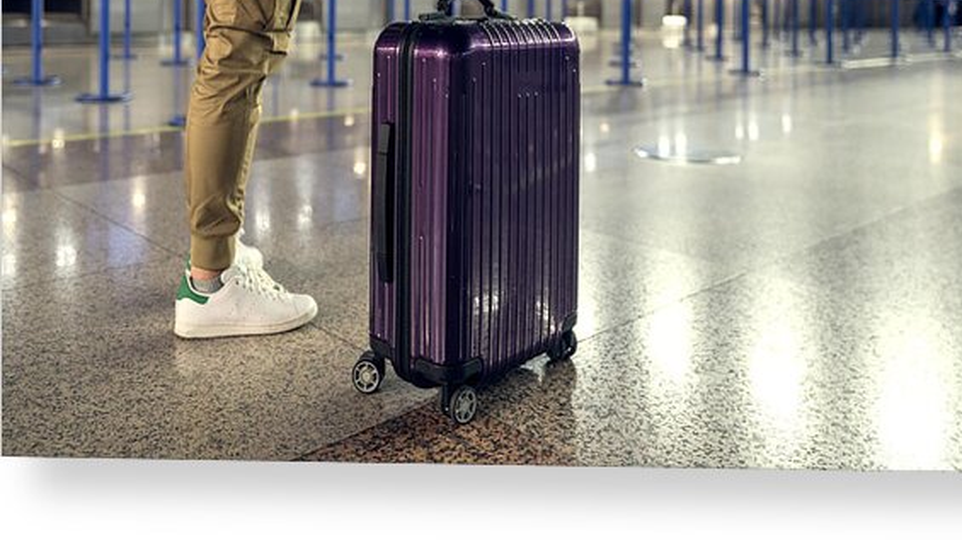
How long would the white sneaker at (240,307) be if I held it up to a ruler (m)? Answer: 0.3 m.
